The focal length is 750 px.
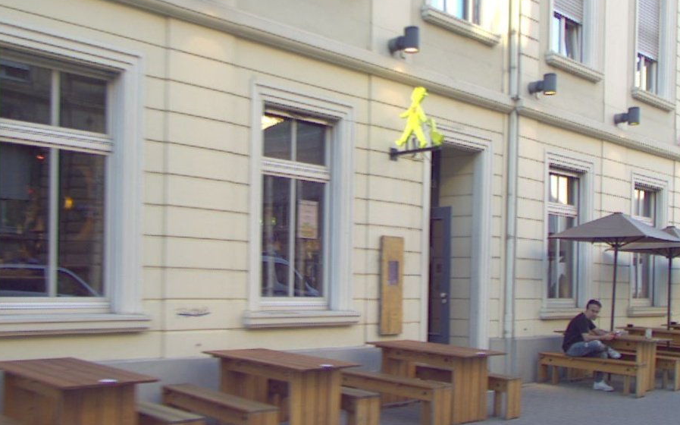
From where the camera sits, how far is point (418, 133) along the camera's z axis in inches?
379

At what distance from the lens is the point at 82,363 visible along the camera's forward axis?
20.5ft

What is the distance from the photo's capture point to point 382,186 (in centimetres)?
958

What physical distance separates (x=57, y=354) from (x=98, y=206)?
1645mm

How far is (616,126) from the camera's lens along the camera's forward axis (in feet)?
44.4

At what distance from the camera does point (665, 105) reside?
15241mm

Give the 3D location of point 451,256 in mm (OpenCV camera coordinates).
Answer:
(1484, 576, 10214)

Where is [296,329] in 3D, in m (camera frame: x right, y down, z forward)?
(-0.50, 1.28, 8.47)

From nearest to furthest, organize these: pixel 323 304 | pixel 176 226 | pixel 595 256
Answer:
pixel 176 226 → pixel 323 304 → pixel 595 256

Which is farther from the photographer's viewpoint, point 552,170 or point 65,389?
point 552,170

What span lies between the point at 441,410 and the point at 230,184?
10.4 feet

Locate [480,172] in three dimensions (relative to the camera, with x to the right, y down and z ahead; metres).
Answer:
(2.03, -0.54, 11.28)

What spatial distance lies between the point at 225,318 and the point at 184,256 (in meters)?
0.78

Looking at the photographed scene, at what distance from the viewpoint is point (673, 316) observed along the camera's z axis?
15.3 meters

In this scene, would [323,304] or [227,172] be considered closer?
[227,172]

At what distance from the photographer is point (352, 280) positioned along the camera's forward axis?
9.13m

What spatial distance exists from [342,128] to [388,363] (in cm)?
277

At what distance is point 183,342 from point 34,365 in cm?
166

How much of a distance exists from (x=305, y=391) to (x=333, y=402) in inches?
13.6

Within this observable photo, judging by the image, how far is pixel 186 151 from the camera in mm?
7555

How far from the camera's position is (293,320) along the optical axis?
834 centimetres

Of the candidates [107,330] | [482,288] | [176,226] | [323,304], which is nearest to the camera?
[107,330]

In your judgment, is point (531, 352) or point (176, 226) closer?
point (176, 226)
